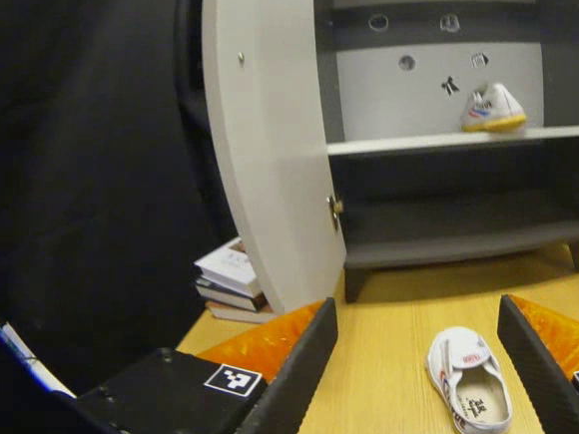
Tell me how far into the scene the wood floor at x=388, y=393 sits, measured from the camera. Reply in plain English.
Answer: In this image, the depth of the wood floor at x=388, y=393 is roughly 0.358 m.
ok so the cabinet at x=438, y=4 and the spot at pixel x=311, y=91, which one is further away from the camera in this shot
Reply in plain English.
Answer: Given the cabinet at x=438, y=4 and the spot at pixel x=311, y=91, the farther one from the lens is the cabinet at x=438, y=4.
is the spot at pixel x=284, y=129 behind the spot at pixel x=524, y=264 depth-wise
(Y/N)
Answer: N
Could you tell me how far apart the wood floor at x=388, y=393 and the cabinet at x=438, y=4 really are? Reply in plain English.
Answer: The wood floor at x=388, y=393 and the cabinet at x=438, y=4 sit about 0.825 m from each other.
